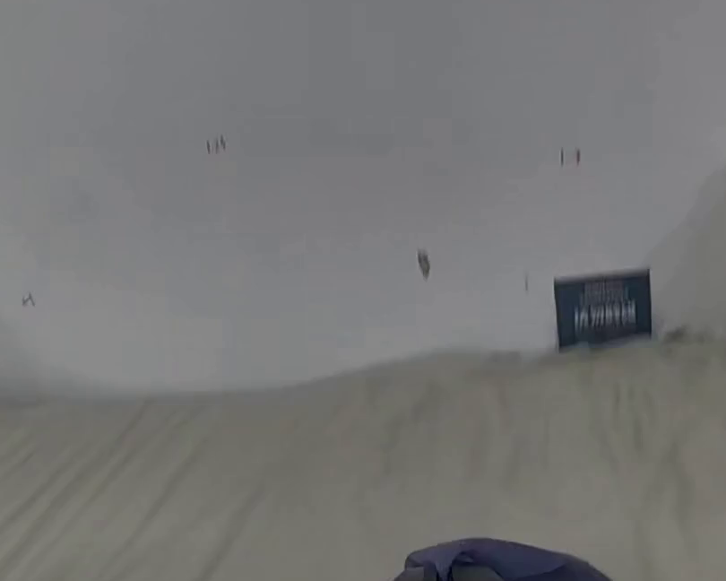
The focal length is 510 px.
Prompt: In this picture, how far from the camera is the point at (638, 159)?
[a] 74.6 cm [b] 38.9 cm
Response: a

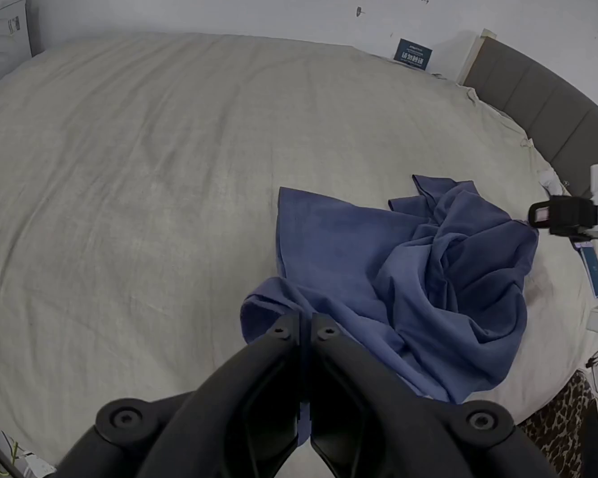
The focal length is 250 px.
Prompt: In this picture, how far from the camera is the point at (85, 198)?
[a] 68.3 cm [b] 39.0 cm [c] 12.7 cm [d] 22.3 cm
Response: d

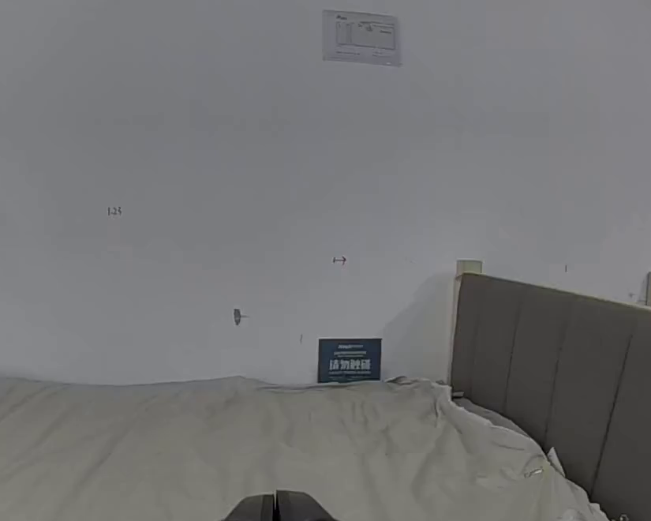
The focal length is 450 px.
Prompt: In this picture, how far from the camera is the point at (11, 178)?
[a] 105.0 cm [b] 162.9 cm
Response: a

